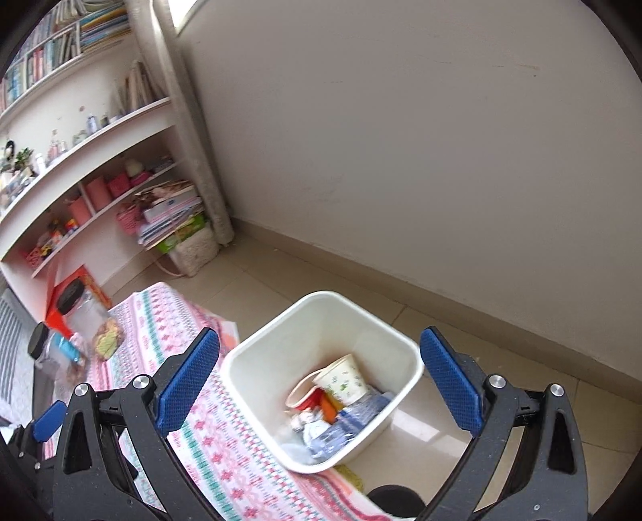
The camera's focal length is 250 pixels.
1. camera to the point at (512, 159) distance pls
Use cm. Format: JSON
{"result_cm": 28.3}
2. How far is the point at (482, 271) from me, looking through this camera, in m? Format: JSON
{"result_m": 0.439}
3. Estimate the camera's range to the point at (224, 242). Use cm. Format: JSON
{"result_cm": 104.7}
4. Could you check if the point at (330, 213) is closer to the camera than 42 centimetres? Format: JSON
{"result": false}
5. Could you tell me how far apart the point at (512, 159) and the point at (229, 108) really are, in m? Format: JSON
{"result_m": 0.835}
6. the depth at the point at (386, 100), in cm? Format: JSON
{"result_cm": 37.7}
